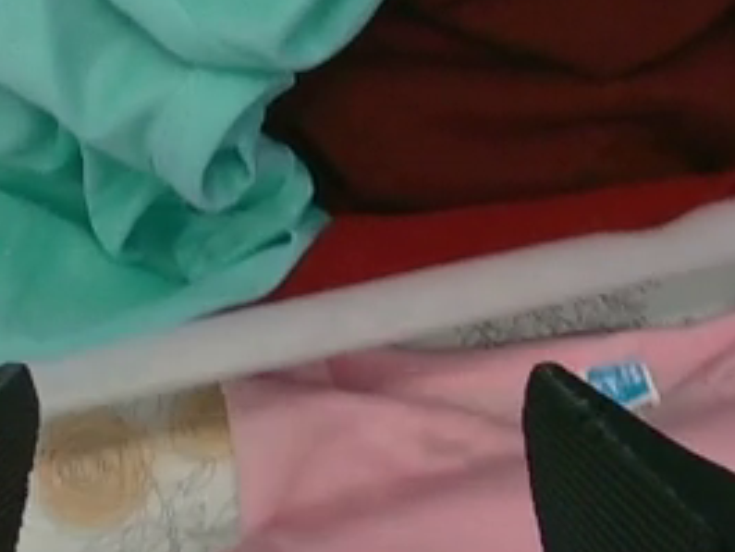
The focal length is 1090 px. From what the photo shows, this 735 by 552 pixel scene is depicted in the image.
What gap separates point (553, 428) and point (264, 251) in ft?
0.42

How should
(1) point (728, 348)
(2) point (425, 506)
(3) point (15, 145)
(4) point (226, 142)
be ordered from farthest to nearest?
(1) point (728, 348), (2) point (425, 506), (3) point (15, 145), (4) point (226, 142)

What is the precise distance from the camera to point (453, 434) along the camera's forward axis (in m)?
0.34

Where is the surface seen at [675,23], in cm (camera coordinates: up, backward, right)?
(5.6, -24.6, 6.8)

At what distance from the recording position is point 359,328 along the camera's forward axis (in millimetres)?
252

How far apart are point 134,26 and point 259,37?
1.25 inches

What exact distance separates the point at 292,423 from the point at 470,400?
5.6cm

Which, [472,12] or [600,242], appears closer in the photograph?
[472,12]

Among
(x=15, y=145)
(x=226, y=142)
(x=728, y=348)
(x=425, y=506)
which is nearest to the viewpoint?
(x=226, y=142)

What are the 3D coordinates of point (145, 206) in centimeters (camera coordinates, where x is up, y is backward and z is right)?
(1.7, -26.1, -5.4)

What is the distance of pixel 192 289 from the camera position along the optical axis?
0.842 feet

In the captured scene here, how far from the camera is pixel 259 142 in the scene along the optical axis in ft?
0.81

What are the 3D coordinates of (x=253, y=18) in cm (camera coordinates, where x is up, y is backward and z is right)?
(5.0, -20.8, -2.2)

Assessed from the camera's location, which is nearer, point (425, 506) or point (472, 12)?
point (472, 12)

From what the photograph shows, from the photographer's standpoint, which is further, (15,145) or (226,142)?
(15,145)

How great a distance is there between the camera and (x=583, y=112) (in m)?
0.26

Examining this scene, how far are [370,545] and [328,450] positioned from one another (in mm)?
32

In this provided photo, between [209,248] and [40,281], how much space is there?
0.137ft

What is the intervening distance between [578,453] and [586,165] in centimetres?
14.5

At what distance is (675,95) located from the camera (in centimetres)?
25.7

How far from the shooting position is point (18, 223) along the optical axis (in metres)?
0.26

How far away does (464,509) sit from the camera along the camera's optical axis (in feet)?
1.05

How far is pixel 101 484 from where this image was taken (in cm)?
34.0
